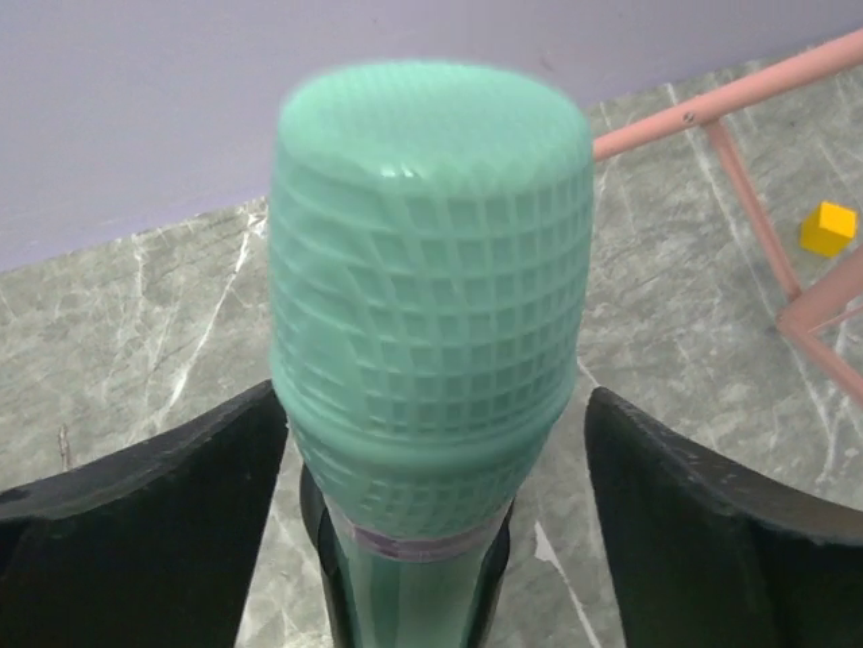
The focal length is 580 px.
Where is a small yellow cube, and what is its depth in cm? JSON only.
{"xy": [832, 222], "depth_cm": 40.6}
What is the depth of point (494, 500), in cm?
11.5
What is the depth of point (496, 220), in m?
0.079
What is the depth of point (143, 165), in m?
0.354
